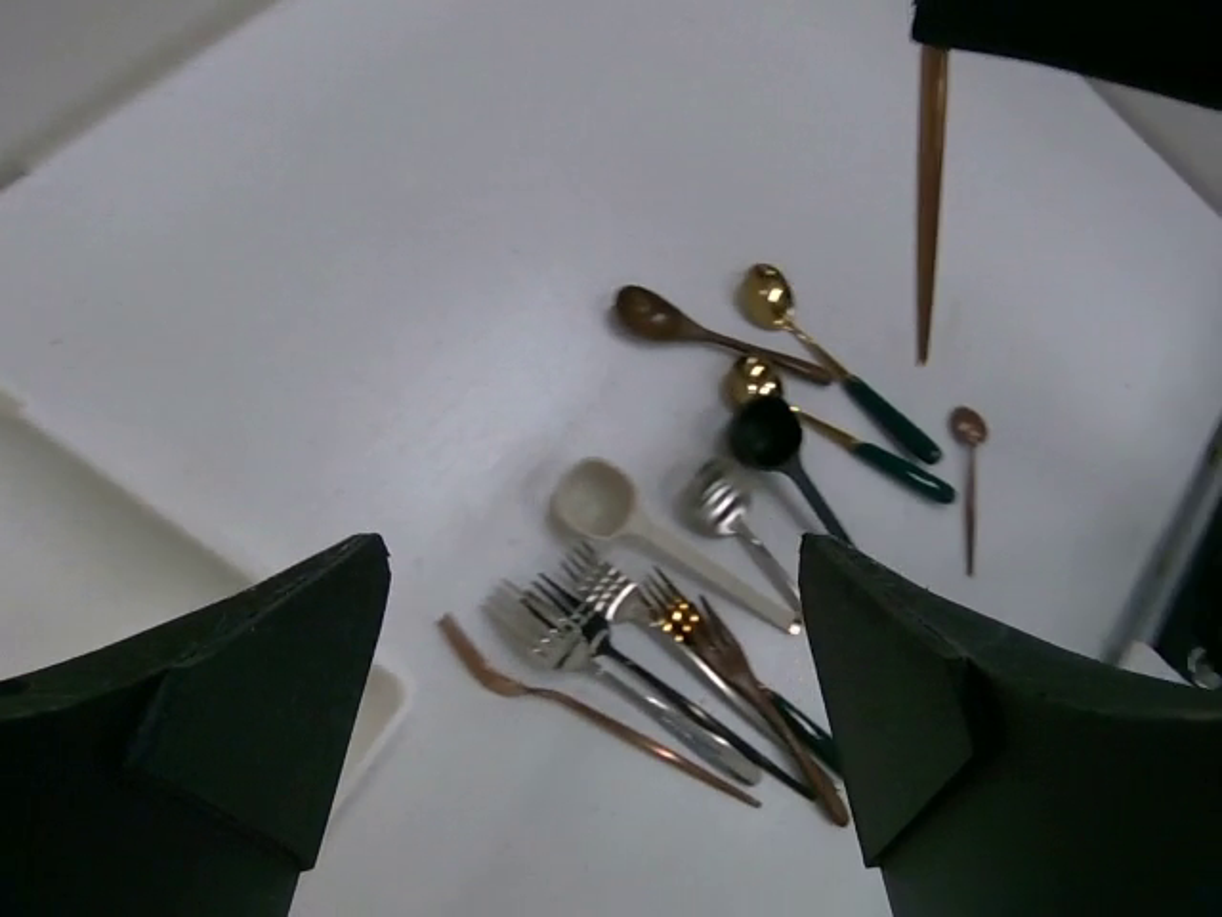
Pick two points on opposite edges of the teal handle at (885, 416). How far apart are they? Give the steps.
Actual size ≈ 8.4 cm
Endpoints: (844, 379), (935, 461)
Size in pixels = √((935 − 844)² + (461 − 379)²) = 122 px
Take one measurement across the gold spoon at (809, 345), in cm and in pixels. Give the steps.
Actual size ≈ 16.2 cm
Endpoints: (746, 275), (903, 449)
Size in pixels = √((903 − 746)² + (449 − 275)²) = 234 px
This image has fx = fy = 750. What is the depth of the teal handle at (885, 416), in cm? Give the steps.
Distance from the camera = focal length × actual size ÷ size in pixels = 750 × 8.4 ÷ 122 = 51.6 cm
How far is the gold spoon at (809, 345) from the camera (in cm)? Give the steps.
Distance from the camera = focal length × actual size ÷ size in pixels = 750 × 16.2 ÷ 234 = 51.9 cm
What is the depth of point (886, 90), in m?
0.586
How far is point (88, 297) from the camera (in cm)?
39.6
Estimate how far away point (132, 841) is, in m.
0.073
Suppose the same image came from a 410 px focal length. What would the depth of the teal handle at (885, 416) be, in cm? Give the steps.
Distance from the camera = focal length × actual size ÷ size in pixels = 410 × 8.4 ÷ 122 = 28.2 cm
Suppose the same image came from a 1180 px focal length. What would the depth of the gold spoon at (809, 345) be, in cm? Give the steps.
Distance from the camera = focal length × actual size ÷ size in pixels = 1180 × 16.2 ÷ 234 = 81.7 cm
